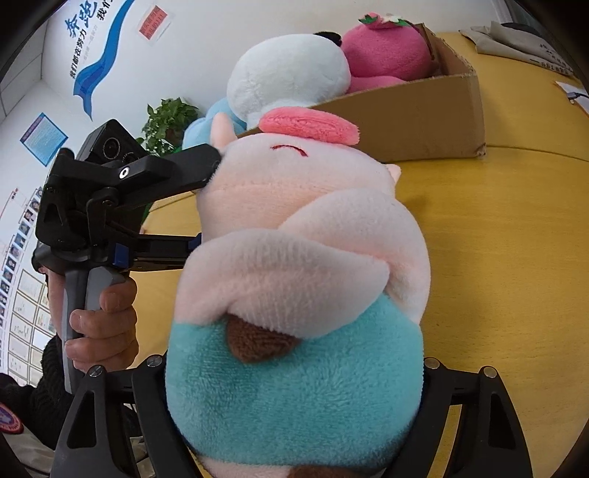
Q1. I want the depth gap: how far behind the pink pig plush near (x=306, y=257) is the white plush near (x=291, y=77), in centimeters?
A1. 11.6 cm.

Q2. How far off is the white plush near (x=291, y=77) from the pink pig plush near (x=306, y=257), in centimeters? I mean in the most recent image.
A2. 20.6 cm.

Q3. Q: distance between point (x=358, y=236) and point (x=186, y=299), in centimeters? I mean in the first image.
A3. 5.2 cm.

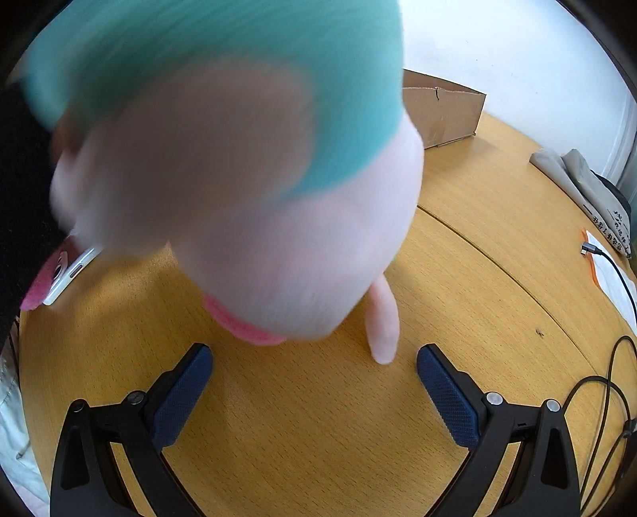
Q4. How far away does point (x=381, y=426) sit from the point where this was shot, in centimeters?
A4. 9.9 cm.

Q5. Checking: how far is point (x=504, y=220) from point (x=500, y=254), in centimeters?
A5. 6.1 cm.

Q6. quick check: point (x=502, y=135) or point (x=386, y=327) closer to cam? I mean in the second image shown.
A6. Point (x=386, y=327).

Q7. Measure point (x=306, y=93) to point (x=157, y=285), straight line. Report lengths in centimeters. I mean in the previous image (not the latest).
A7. 40.7 cm.

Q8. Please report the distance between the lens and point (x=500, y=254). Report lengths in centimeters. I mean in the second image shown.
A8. 16.6 cm.

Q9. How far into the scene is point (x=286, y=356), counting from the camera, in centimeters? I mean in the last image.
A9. 12.3 cm.

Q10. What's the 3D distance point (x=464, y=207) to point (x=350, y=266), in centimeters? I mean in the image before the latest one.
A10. 14.8 cm.

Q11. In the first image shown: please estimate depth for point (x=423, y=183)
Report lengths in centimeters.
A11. 17.1 cm.

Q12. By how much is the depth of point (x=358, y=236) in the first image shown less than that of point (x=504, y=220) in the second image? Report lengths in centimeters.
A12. 13.3 cm.

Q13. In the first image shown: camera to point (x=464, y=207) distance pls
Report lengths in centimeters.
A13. 13.7 cm.

